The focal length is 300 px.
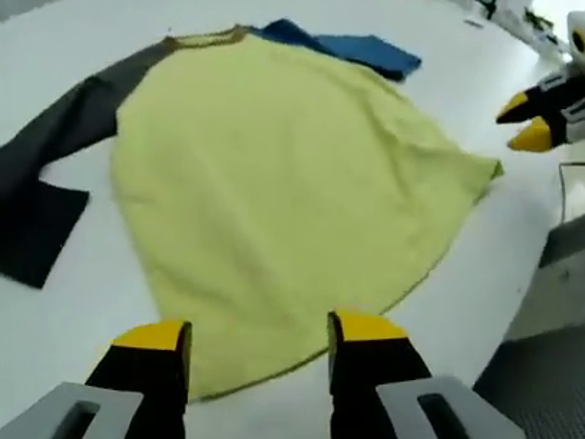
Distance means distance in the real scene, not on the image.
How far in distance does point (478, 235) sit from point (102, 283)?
0.30 metres

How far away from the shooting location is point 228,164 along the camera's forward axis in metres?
0.24

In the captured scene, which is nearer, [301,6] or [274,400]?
[274,400]

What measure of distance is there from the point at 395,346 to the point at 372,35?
57.9cm

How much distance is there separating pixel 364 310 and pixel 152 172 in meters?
0.19

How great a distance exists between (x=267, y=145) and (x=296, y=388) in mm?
195

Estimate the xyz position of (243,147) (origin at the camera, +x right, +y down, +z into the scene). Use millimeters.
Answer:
(-42, -62, 255)

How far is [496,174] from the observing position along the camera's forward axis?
284 mm

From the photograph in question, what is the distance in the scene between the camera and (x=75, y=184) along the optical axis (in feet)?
0.67

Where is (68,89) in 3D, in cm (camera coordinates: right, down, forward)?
(-27.5, -15.4, 27.6)

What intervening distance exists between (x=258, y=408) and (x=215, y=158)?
0.19 m

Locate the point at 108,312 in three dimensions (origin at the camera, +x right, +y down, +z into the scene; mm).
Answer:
(-110, 62, 158)

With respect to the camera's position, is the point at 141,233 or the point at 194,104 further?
the point at 194,104

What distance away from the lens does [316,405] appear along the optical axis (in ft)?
0.50

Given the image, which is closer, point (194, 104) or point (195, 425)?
point (195, 425)

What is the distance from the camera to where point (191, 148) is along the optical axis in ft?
0.80

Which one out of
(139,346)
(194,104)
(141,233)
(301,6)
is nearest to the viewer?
(139,346)

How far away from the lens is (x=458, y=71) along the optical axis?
0.49 metres

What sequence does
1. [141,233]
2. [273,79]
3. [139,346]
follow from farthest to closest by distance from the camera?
[273,79]
[141,233]
[139,346]

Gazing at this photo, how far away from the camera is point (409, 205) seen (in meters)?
0.25

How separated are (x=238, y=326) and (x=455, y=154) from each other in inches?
11.26

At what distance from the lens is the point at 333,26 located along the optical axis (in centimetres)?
50.2

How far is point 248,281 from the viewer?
0.19 metres
